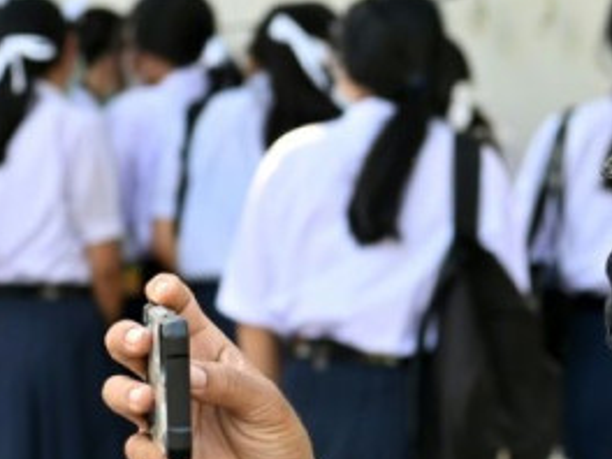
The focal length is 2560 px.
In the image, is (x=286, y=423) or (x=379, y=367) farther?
(x=379, y=367)

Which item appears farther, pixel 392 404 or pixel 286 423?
pixel 392 404

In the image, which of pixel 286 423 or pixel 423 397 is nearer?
pixel 286 423

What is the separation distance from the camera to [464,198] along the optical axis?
5.72 metres

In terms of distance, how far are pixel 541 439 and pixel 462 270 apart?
0.42 m

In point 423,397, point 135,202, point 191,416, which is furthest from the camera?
point 135,202

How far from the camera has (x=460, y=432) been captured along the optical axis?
18.5ft

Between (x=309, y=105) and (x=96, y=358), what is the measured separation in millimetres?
860

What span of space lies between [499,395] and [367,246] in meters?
0.44

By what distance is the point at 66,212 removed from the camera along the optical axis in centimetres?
646

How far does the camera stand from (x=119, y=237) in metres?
6.57

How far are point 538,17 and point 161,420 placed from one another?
20.5 ft

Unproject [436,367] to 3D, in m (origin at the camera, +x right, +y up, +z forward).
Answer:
(0.29, -0.31, 5.72)

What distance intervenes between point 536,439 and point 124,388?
3580mm

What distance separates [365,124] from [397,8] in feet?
0.96

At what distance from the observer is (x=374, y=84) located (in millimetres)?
5849

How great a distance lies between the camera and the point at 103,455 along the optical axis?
6.65 m

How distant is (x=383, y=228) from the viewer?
5668mm

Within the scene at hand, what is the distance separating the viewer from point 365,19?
19.4 ft

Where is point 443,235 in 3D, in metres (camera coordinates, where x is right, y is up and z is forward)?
(0.31, -0.01, 5.74)

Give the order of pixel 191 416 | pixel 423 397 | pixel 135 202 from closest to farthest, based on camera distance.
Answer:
pixel 191 416 → pixel 423 397 → pixel 135 202

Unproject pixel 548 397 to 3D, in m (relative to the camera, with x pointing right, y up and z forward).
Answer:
(0.54, -0.38, 5.72)

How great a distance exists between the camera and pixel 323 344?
5865mm
